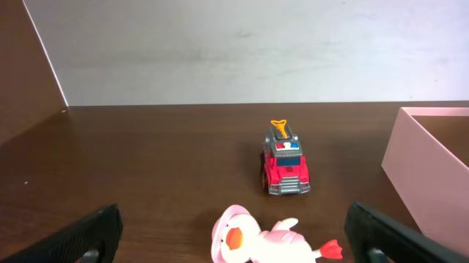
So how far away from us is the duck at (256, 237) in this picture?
Roughly 23.8 cm
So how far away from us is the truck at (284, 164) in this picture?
Roughly 32.9 cm
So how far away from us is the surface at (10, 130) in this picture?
Roughly 53.4 cm
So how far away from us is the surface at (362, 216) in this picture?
Roughly 8.4 cm
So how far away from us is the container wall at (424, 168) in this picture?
Roughly 26.1 cm
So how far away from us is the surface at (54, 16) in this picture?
Roughly 57.2 cm
